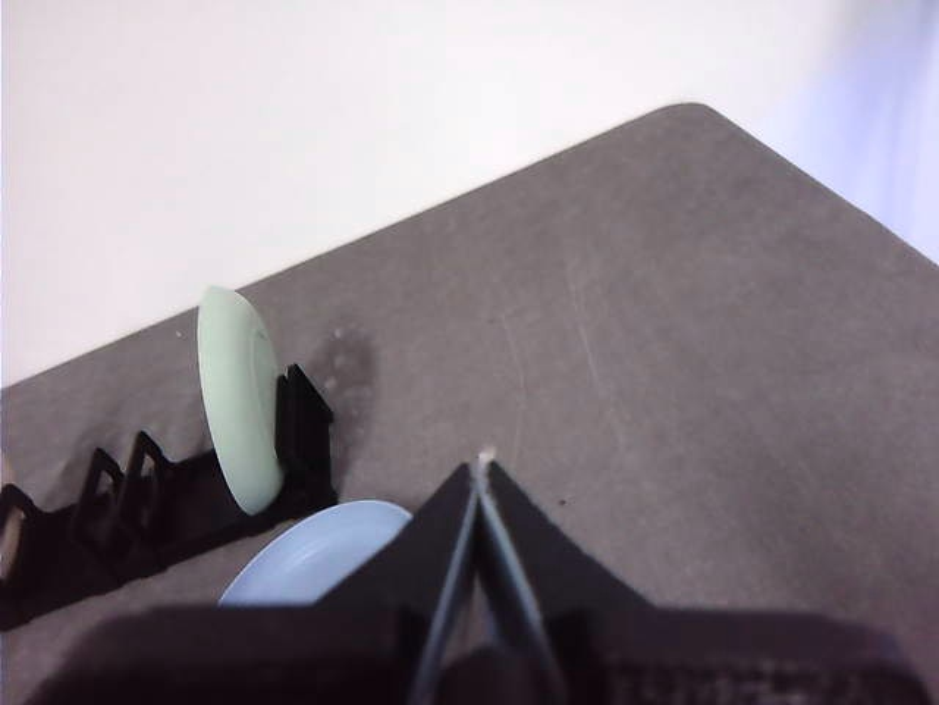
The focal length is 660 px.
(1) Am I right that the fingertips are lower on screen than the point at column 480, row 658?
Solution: No.
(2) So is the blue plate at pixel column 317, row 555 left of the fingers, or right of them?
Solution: Left.
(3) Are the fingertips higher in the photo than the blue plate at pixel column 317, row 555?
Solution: Yes.
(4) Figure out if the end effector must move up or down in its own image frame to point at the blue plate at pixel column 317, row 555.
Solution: Down.
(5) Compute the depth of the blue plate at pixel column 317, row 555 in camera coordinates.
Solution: 536 millimeters.
